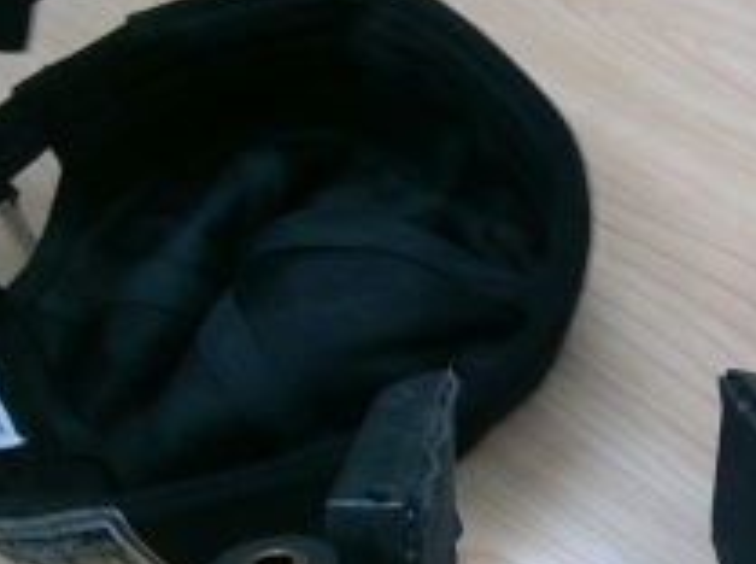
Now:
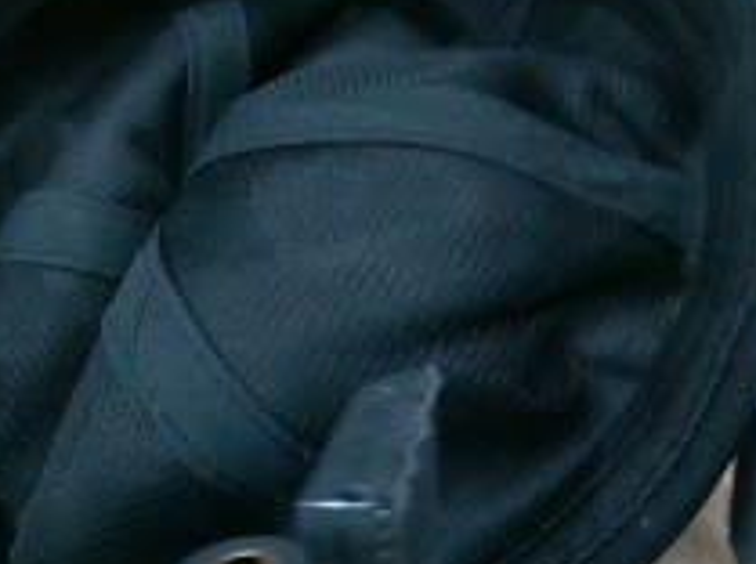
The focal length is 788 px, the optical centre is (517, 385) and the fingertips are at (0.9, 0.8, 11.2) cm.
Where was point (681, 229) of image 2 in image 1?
[529, 306]
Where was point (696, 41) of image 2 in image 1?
[548, 211]
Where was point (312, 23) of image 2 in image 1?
[320, 169]
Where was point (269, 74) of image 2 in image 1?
[296, 202]
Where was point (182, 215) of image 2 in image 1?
[246, 280]
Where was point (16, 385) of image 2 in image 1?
[129, 378]
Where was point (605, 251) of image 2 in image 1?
[484, 314]
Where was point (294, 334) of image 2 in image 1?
[308, 346]
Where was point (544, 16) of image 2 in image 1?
[465, 186]
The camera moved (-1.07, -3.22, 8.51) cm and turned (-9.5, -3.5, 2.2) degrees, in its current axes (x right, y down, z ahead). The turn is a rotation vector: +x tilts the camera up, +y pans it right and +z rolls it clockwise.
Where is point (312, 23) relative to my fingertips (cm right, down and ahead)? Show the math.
In image 1: (320, 169)
Lens distortion: small
Corrected for the turn = (320, 169) rotated by (9.5, 3.5, -2.2) degrees = (349, 32)
Parallax in x = 349 - 312 = 37 px
Pixels from centre = 349 - 517 = -168 px
Depth = (focal length * move right - pixels from centre * move ahead) / parallax = (788 * (-1.07) - (-168) * 8.51) / 37 = (-843.16 - (-1429.68)) / 37 = 586.52 / 37 = 15.9 cm
Right of the camera = (x - centre x) * depth / focal length = (312 - 517) * 15.9 / 788 = -4.1 cm
Down from the camera = (y - centre y) * depth / focal length = (23 - 385) * 15.9 / 788 = -7.3 cm
Offset = (right, down, depth) - fingertips = (-4.1, -7.3, 15.9) - (0.9, 0.8, 11.2) = (-5.0, -8.1, 4.7) cm
Between the fingers? no
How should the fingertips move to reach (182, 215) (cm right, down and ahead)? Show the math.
In image 1: (246, 280)
Lens distortion: small
Corrected for the turn = (246, 280) rotated by (9.5, 3.5, -2.2) degrees = (284, 156)
Parallax in x = 284 - 182 = 102 px
Pixels from centre = 284 - 517 = -233 px
Depth = (focal length * move right - pixels from centre * move ahead) / parallax = (788 * (-1.07) - (-233) * 8.51) / 102 = (-843.16 - (-1982.83)) / 102 = 1139.67 / 102 = 11.2 cm
Right of the camera = (x - centre x) * depth / focal length = (182 - 517) * 11.2 / 788 = -4.8 cm
Down from the camera = (y - centre y) * depth / focal length = (215 - 385) * 11.2 / 788 = -2.4 cm
Offset = (right, down, depth) - fingertips = (-4.8, -2.4, 11.2) - (0.9, 0.8, 11.2) = (-5.7, -3.2, 0.0) cm
Between the fingers? no
